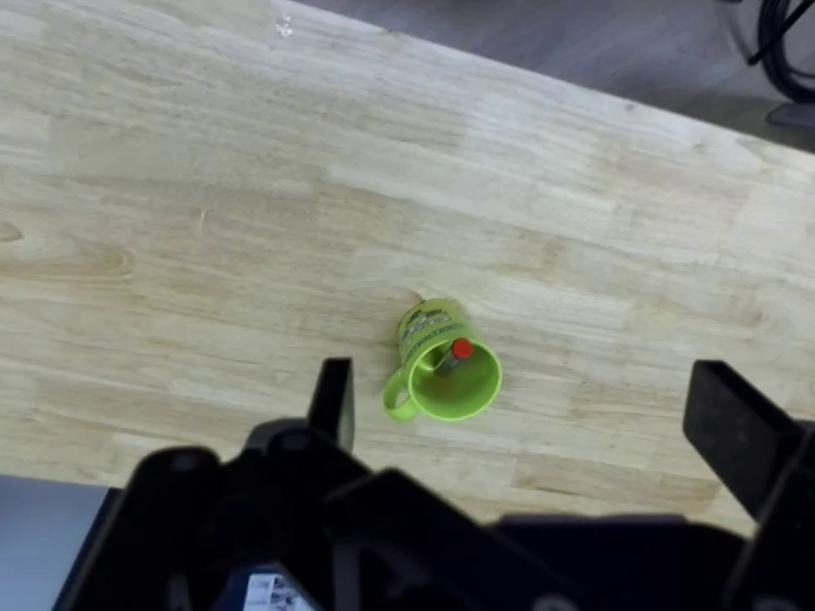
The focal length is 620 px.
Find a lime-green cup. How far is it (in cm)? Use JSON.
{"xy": [465, 389], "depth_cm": 59.4}
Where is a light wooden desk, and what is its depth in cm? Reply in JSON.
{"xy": [200, 281], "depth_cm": 58.9}
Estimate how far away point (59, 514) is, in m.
1.277
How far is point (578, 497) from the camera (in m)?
0.749
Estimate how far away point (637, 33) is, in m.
1.416
